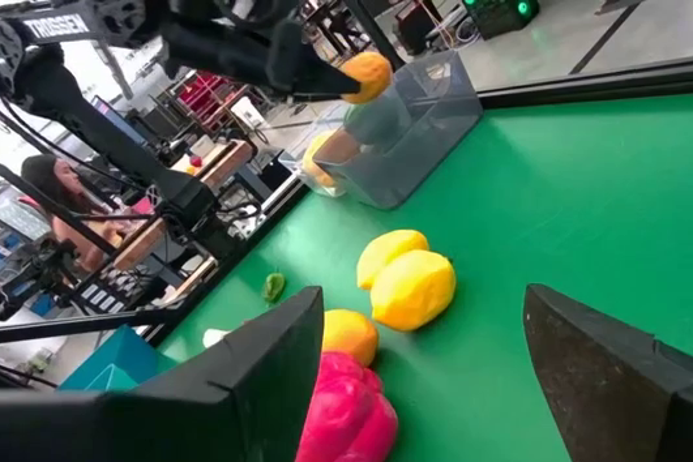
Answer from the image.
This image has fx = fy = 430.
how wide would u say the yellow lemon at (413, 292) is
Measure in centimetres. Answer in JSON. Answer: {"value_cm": 7.1}
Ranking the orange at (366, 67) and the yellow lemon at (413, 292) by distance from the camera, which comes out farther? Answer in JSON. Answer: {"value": "orange"}
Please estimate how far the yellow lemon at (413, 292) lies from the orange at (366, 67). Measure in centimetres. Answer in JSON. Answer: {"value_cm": 32.6}
